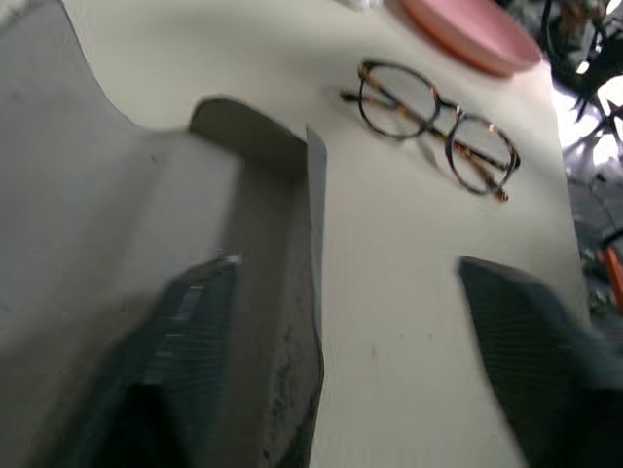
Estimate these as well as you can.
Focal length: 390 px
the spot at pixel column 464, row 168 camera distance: 26 cm.
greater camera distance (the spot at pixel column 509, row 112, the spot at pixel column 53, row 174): The spot at pixel column 509, row 112.
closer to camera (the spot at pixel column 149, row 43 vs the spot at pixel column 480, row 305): The spot at pixel column 480, row 305.
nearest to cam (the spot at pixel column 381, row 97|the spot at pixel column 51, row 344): The spot at pixel column 51, row 344.
